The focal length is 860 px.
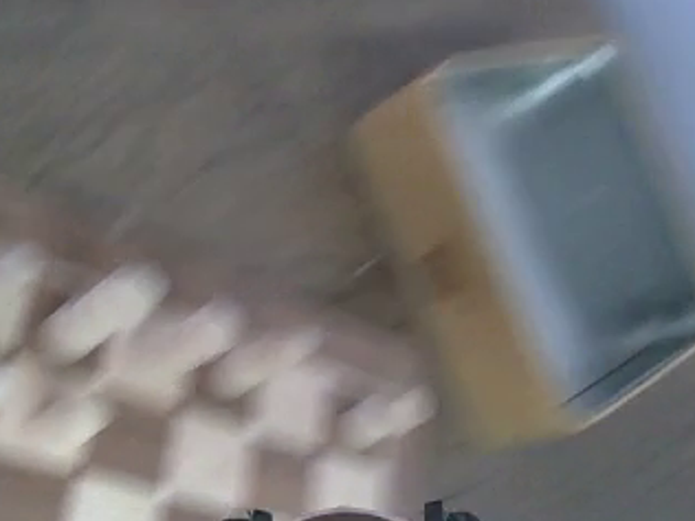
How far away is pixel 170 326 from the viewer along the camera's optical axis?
1.019 ft

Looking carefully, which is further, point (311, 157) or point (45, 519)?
point (311, 157)

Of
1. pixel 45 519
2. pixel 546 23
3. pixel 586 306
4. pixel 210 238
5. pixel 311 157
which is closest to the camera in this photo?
pixel 45 519

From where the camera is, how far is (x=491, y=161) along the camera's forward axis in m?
0.500

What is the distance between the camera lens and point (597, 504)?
46.9 centimetres

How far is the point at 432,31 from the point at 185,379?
286mm

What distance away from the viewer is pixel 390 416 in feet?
1.127

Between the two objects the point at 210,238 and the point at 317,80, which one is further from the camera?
the point at 317,80

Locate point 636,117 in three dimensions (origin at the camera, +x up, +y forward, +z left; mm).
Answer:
(86, 516, -174)

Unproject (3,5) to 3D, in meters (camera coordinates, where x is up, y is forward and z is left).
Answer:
(0.100, 0.336, 0.136)

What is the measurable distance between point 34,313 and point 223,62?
166mm

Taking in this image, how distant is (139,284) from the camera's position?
24.7cm

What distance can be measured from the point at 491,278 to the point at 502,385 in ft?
0.171

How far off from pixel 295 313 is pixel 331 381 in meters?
0.031

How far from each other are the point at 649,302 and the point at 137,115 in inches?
13.41

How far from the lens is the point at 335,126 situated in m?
0.432

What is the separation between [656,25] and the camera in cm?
68.4

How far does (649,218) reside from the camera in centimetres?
52.6

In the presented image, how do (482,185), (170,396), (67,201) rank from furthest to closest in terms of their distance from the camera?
(482,185) > (67,201) > (170,396)

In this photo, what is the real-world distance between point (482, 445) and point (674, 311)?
0.178m

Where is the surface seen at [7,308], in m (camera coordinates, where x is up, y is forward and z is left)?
(-0.015, 0.276, 0.109)

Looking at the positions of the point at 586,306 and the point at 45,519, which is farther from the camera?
the point at 586,306

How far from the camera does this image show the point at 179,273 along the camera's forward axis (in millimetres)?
320
